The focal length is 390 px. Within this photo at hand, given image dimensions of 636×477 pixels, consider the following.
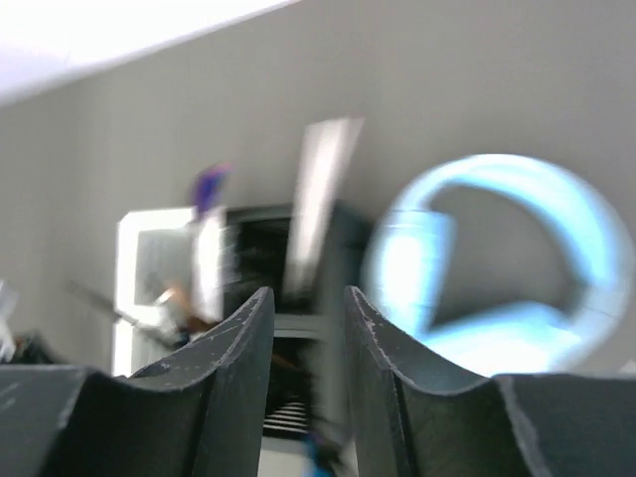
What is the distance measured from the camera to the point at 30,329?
581 mm

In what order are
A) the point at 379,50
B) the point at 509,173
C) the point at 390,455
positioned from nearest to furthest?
the point at 390,455 < the point at 509,173 < the point at 379,50

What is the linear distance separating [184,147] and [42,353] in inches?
11.55

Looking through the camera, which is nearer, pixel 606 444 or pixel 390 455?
pixel 606 444

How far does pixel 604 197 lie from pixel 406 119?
19.8 centimetres

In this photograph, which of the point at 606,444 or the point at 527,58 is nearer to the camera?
the point at 606,444

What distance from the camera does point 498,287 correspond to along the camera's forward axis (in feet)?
1.201

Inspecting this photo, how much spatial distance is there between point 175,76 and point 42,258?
1.129ft

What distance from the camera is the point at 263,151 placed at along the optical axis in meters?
0.473

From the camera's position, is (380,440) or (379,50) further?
(379,50)

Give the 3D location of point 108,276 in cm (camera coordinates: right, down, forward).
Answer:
(-29.1, 4.9, 53.8)

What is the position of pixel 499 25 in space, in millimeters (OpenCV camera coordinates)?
(185, -221, 392)

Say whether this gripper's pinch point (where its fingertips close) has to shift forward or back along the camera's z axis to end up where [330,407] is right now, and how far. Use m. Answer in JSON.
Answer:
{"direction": "forward", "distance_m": 0.125}

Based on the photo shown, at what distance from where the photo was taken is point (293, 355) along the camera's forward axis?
0.313m

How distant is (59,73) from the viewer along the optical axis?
0.617 meters

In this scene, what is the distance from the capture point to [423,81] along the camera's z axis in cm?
41.3

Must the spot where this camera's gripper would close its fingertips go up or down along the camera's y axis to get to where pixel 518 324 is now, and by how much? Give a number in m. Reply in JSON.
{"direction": "down", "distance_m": 0.039}

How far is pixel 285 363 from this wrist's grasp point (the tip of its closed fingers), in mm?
187

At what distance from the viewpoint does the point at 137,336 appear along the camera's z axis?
354 mm

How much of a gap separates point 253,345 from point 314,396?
0.760ft

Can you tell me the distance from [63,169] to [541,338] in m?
0.665

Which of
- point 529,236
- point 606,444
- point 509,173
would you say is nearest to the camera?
point 606,444

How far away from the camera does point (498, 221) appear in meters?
0.372

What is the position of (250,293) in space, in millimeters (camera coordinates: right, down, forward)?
(-55, 42, 318)

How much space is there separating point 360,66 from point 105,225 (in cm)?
40.8

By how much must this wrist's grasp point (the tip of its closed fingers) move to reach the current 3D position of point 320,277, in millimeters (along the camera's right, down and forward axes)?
(6, 7, 144)

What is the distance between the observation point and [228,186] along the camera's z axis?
0.486 meters
